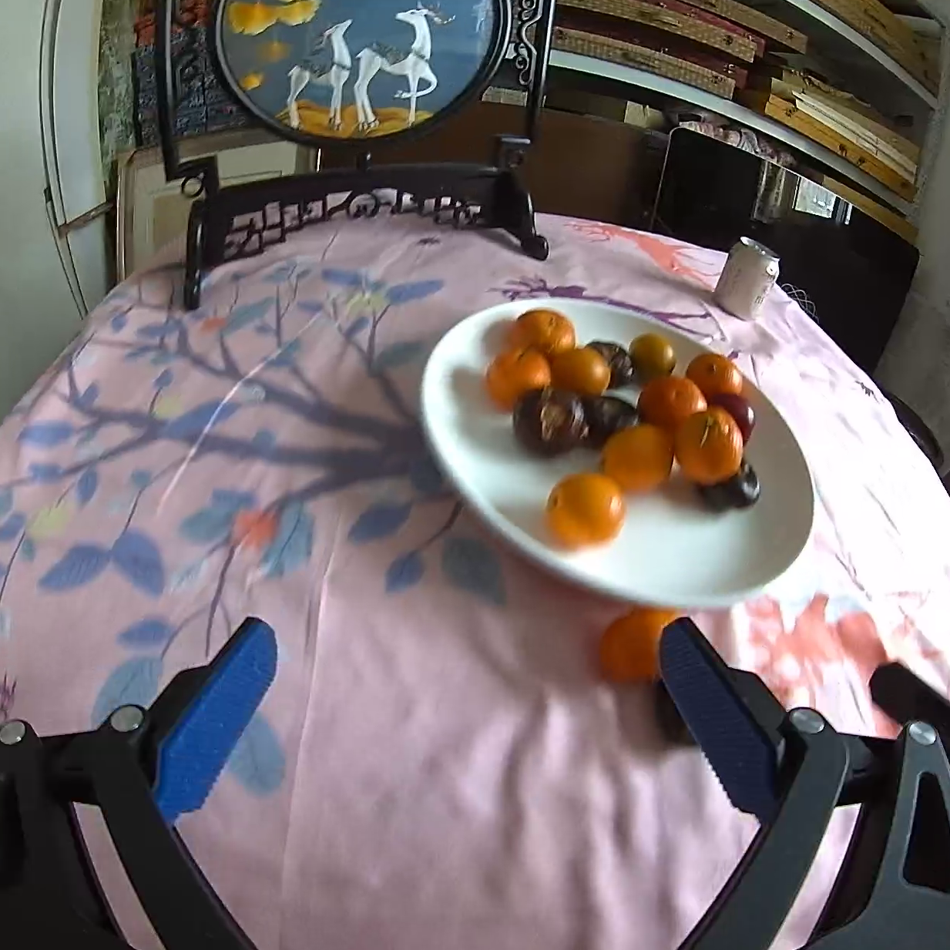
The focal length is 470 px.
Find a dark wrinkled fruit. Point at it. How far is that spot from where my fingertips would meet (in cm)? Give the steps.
Where the fingertips would meet: at (464, 608), depth ≈ 13.1 cm
Dark wrinkled fruit: at (548, 418), depth ≈ 24.9 cm
Forward = object depth - fingertip depth = 24.9 - 13.1 = 11.8 cm
Right of the fingertips ≈ 4.5 cm
Down from the fingertips ≈ -7.0 cm
Total distance = √(forward² + right² + down²) = √(11.8² + 4.5² + (-7.0)²) = 14.4 cm
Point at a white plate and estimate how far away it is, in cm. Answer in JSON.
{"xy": [677, 554], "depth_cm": 23.1}
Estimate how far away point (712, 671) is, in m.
0.085
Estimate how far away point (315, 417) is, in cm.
27.8
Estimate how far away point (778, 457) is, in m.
0.270
